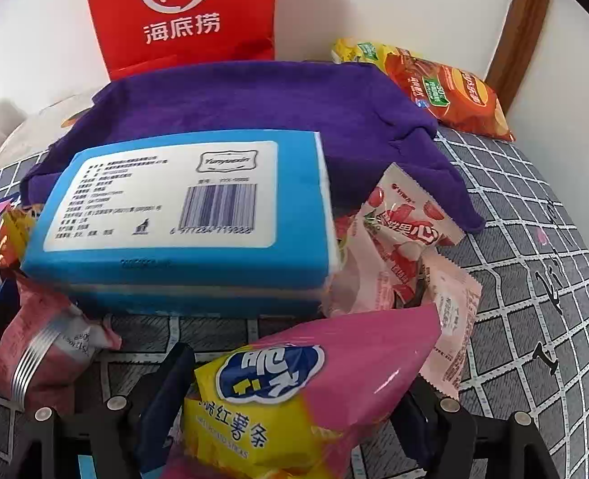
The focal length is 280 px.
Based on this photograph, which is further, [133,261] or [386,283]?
[386,283]

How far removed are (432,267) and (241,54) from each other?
12.65 inches

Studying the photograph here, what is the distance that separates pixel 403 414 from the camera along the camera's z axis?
73 millimetres

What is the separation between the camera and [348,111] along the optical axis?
273 millimetres

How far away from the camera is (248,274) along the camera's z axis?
0.10 m

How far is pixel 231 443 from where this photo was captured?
63mm

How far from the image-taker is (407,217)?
0.17 meters

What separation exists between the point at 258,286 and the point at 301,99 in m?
0.25

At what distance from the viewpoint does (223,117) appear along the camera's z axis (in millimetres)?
249

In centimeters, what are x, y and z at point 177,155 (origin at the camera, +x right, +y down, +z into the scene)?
(-5.7, -4.3, 12.4)

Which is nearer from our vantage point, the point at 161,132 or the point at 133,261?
the point at 133,261

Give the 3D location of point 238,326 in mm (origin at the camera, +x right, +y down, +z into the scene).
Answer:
(-28, 44, 135)

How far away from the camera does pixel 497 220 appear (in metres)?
0.20

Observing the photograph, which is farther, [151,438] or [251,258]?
[251,258]

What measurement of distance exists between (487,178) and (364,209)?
180 millimetres

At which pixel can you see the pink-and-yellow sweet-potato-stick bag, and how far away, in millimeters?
[300,410], 62 millimeters

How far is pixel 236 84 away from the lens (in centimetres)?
28.5

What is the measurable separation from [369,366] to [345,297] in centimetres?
4.5
